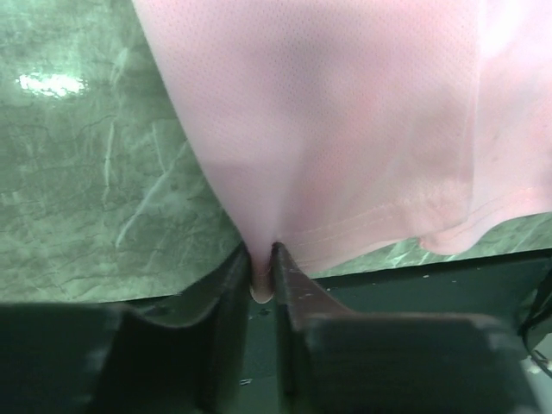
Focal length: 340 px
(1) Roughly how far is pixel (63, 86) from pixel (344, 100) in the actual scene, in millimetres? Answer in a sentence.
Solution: Pixel (63, 86) and pixel (344, 100) sit about 90 mm from each other.
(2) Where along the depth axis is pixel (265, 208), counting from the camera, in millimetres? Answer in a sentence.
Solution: The distance between the camera and pixel (265, 208) comes out to 133 mm.
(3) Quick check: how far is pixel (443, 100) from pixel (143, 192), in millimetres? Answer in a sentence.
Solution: The real-world distance between pixel (443, 100) and pixel (143, 192) is approximately 117 mm.
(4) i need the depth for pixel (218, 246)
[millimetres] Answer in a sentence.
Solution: From the lens, pixel (218, 246) is about 146 mm away.
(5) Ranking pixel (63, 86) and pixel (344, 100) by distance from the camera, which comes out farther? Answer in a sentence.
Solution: Seen from the camera, of pixel (63, 86) and pixel (344, 100) the further one is pixel (344, 100).
